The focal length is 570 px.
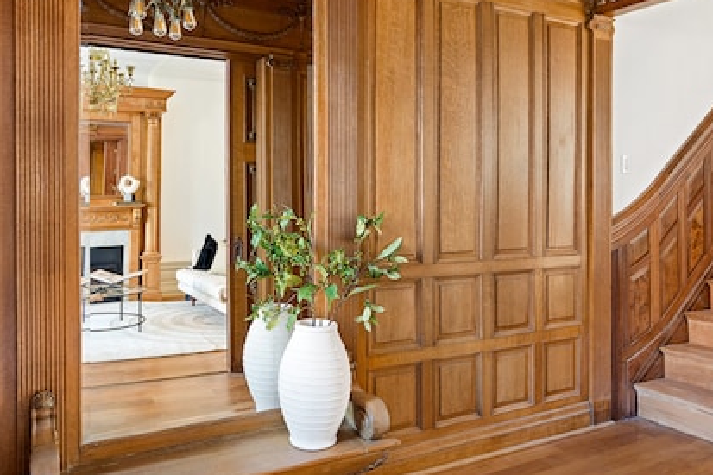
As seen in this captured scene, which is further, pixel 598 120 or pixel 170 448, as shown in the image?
pixel 598 120

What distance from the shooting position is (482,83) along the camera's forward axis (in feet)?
9.65

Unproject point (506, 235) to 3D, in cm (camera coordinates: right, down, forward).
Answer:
(79, -1, 308)

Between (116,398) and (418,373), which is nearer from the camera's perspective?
(116,398)

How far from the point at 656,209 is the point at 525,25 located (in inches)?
62.1

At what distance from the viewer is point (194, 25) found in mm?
2381

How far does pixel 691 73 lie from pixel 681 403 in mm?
2220

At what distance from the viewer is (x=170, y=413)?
2.31 metres

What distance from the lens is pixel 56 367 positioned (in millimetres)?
2012

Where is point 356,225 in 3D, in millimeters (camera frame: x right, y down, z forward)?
(-3, -57, 2563)

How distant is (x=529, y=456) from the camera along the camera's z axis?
309 centimetres

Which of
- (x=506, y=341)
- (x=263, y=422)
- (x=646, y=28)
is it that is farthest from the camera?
(x=646, y=28)

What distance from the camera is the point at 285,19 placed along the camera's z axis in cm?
254

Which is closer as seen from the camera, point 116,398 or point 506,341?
point 116,398

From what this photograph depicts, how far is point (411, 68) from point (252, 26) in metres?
0.77

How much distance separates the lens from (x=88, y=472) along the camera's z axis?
6.79 ft

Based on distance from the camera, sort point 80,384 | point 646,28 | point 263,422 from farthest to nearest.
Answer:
point 646,28 > point 263,422 > point 80,384

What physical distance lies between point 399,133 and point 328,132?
1.30 feet

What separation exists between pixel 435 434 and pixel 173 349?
1353 mm

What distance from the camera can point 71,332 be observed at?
205 cm

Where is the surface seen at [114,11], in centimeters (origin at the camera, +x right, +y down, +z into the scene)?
(-96, -90, 219)

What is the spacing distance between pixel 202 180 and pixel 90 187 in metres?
0.47

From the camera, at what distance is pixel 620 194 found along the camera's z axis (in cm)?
375
